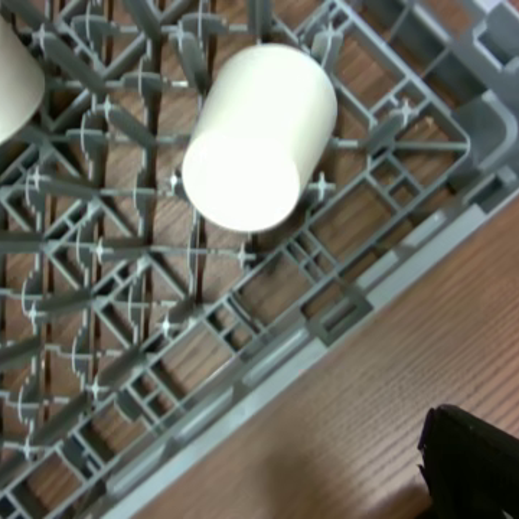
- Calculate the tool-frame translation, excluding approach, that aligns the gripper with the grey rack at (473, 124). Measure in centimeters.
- right by 16.1 cm, then up by 2.8 cm
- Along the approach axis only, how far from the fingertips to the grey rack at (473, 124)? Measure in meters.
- about 0.215 m
